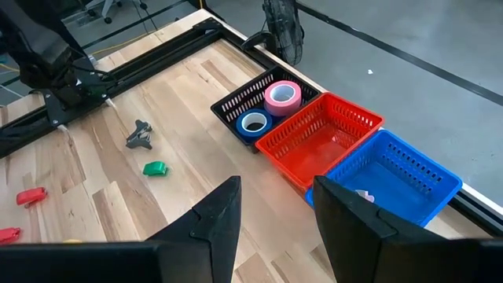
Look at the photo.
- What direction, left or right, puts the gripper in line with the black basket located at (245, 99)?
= left
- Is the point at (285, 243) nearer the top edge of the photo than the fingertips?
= No.
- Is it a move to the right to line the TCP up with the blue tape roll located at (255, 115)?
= No.
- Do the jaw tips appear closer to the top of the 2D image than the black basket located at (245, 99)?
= No.
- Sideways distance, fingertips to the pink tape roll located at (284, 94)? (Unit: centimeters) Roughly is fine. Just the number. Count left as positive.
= -4
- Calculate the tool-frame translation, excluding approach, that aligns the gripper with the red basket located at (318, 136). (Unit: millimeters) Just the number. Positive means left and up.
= -93, -87
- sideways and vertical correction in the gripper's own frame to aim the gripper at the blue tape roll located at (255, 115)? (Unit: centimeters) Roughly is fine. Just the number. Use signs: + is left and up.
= 1, -6
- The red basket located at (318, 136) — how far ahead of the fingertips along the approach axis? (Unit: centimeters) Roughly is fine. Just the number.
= 31
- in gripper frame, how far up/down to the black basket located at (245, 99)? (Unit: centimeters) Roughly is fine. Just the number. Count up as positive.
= -4
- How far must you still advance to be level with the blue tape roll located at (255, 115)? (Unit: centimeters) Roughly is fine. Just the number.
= 34
